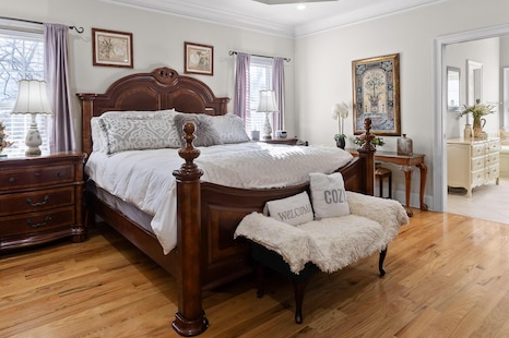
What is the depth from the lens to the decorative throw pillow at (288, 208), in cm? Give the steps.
Opposite edges: (264, 214), (310, 200)
Real size parallel to the image plane: about 33.6 cm
Apparent size = sqrt((310 - 264)^2 + (214 - 200)^2) = 48 px
Focal length: about 350 px
Depth = focal length * real size / apparent size = 350 * 33.6 / 48 = 245.0 cm
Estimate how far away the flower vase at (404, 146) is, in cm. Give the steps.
Opposite edges: (404, 133), (404, 155)
Real size parallel to the image plane: about 27.8 cm
Apparent size = 155 - 133 = 22 px
Depth = focal length * real size / apparent size = 350 * 27.8 / 22 = 442.3 cm
